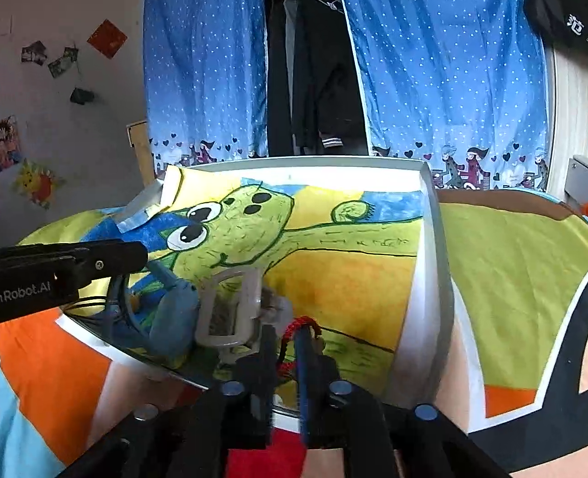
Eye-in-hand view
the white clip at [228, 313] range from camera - 0.156 meters
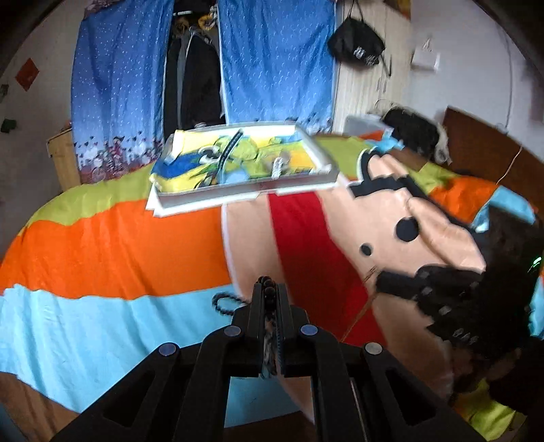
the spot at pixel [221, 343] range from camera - 0.072 meters
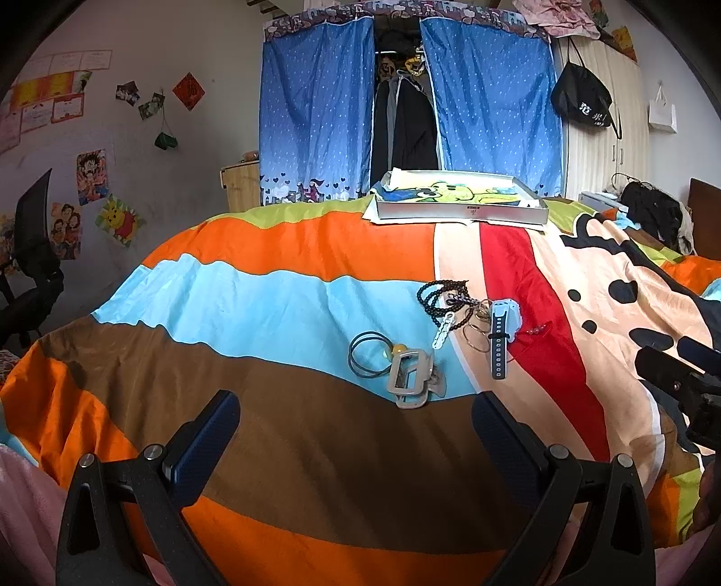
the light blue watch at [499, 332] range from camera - 0.301 meters
